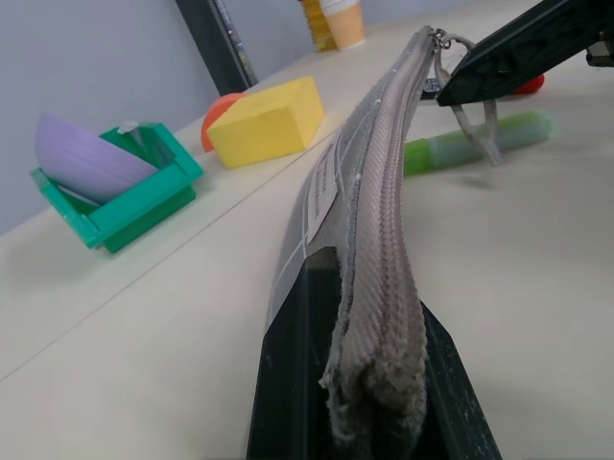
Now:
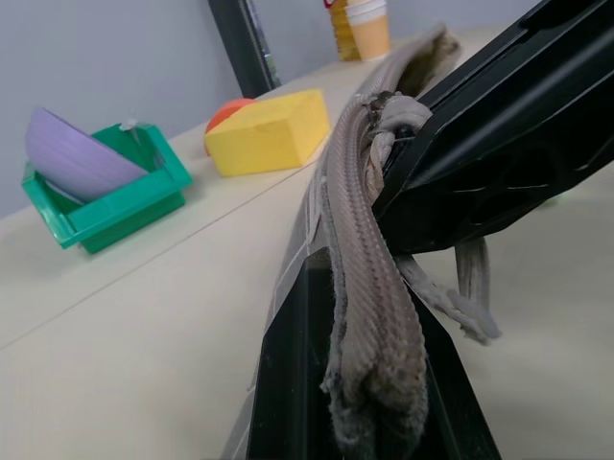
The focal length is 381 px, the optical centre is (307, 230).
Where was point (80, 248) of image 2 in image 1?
[100, 248]
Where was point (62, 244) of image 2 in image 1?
[88, 244]
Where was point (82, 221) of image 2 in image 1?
[104, 220]
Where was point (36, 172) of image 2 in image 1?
[49, 178]
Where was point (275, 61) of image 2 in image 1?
[249, 57]
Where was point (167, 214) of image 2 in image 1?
[181, 207]
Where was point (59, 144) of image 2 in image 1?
[73, 147]
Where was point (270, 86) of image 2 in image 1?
[246, 82]
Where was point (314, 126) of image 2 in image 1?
[311, 111]
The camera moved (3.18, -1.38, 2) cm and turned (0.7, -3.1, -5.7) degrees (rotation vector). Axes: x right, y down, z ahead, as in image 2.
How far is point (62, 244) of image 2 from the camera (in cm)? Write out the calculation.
In image 1: (88, 244)
Lens distortion: small
With the camera's turn undone = (88, 244) rotated by (-0.7, 3.1, 5.7) degrees = (114, 228)
Disparity in x = 114 - 62 = 52 px
Pixels from centre = 114 - 307 = -193 px
Depth = (focal length · move right - pixels from centre · move ahead) / disparity = (381 · 3.18 - (-193) · 2) / 52 = (1211.58 - (-386)) / 52 = 1597.58 / 52 = 30.7 cm
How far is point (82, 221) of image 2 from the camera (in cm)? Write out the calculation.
In image 1: (104, 220)
Lens distortion: small
With the camera's turn undone = (104, 220) rotated by (-0.7, 3.1, 5.7) degrees = (132, 206)
Disparity in x = 132 - 82 = 50 px
Pixels from centre = 132 - 307 = -175 px
Depth = (focal length · move right - pixels from centre · move ahead) / disparity = (381 · 3.18 - (-175) · 2) / 50 = (1211.58 - (-350)) / 50 = 1561.58 / 50 = 31.2 cm
